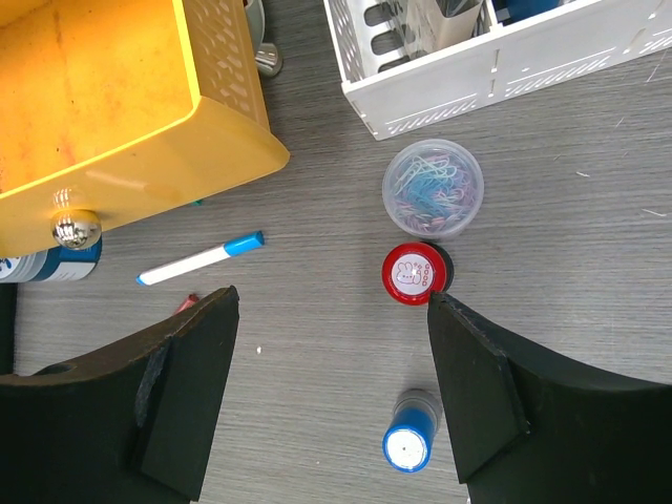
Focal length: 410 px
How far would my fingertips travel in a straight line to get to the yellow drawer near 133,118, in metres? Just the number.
0.189

